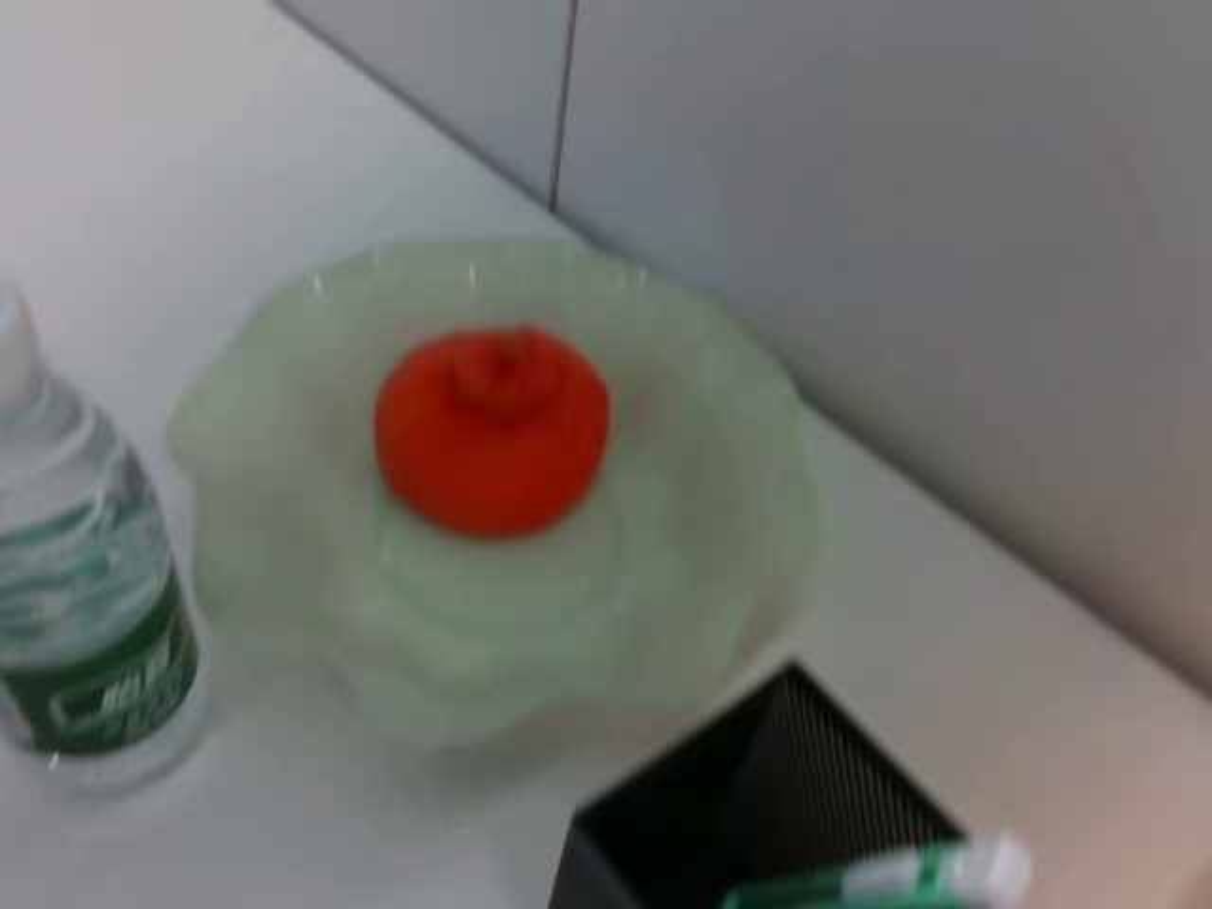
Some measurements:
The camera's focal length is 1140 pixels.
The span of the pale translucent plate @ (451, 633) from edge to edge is 20 centimetres.
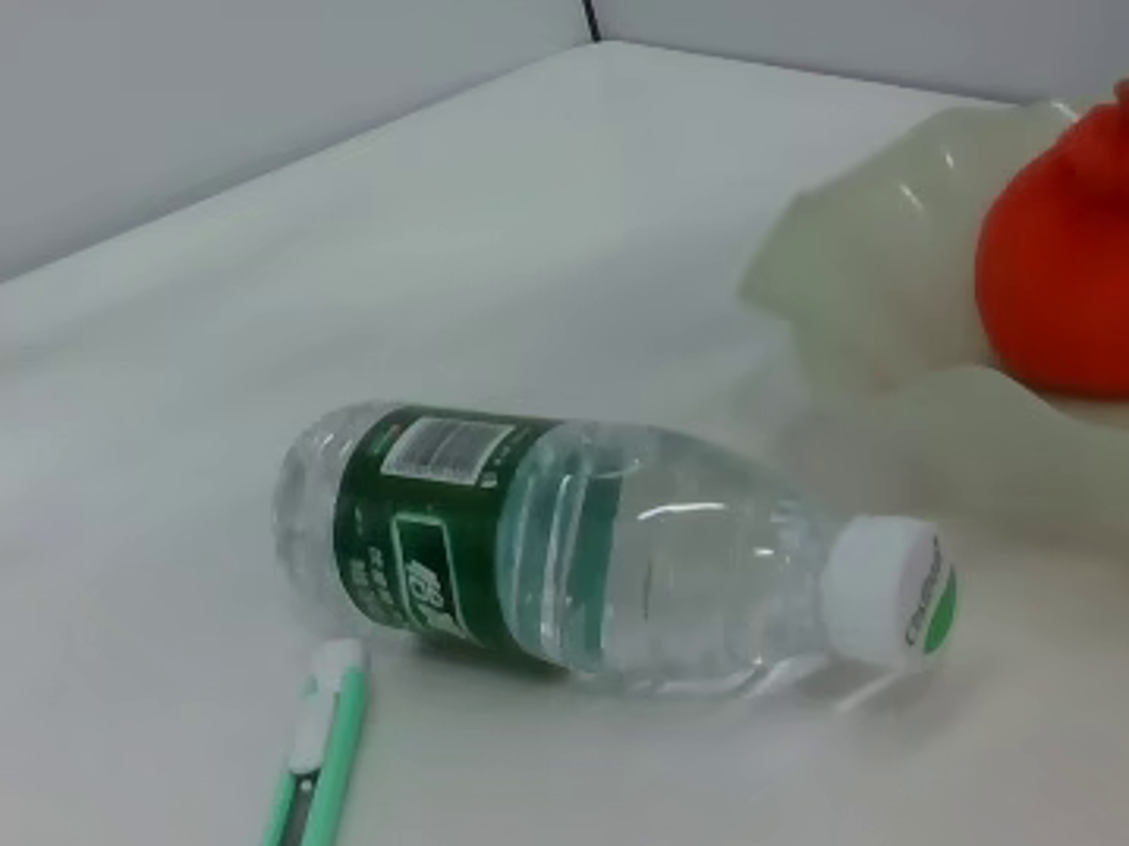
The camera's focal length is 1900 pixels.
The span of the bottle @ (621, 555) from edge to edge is 6 centimetres.
